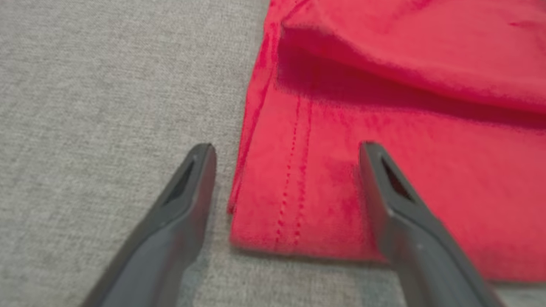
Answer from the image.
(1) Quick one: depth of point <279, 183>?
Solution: approximately 11.2 cm
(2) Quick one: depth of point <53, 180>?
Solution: approximately 11.2 cm
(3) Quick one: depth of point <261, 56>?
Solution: approximately 14.3 cm
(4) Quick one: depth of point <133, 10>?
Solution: approximately 16.7 cm
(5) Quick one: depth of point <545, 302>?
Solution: approximately 10.5 cm
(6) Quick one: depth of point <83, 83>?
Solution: approximately 13.6 cm
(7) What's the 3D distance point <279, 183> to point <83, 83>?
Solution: approximately 8.4 cm
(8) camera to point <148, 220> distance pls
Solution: approximately 7.9 cm
